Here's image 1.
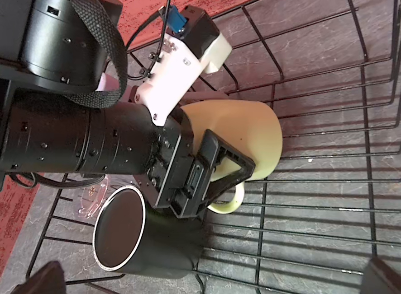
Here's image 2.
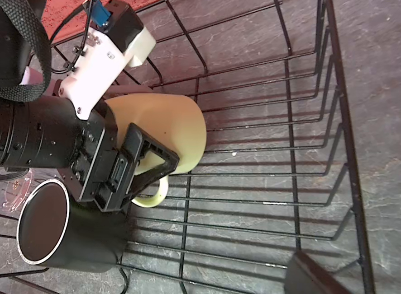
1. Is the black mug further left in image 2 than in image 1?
Yes
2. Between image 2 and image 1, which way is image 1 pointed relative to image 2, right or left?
Left
